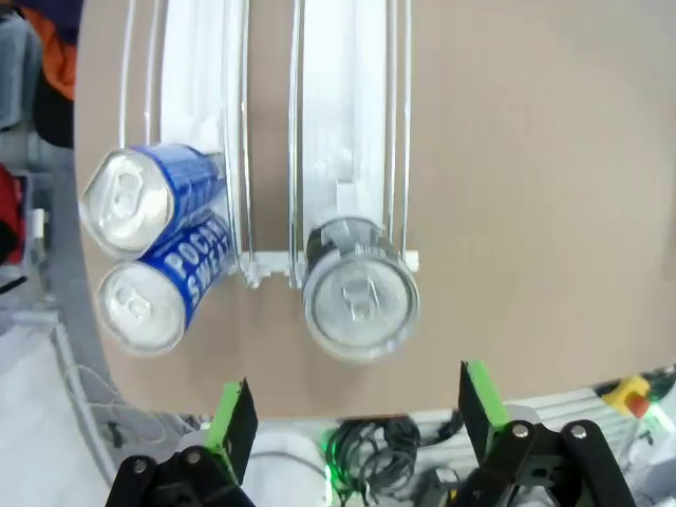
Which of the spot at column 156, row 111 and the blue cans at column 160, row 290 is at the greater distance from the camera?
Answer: The spot at column 156, row 111, by depth.
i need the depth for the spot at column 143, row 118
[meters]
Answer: About 0.27 m from the camera.
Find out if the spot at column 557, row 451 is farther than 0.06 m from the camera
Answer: yes
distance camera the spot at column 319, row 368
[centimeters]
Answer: Maybe 36 cm.
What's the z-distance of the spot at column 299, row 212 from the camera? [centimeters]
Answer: The depth is 31 cm.
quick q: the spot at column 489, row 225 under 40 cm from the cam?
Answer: yes
